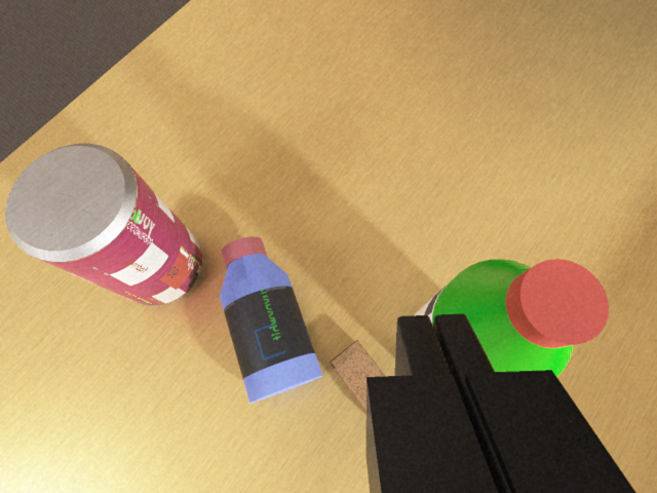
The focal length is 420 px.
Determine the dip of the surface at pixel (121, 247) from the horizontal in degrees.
90 degrees

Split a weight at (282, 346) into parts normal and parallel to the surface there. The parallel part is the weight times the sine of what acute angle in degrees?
18 degrees

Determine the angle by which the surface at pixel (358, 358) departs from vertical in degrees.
90 degrees

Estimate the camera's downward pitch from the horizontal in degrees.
71 degrees

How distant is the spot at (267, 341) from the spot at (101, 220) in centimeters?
11.5 centimetres

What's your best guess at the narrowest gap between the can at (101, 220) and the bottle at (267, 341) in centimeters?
2.0 centimetres

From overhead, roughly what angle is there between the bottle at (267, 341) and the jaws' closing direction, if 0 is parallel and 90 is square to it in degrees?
72 degrees

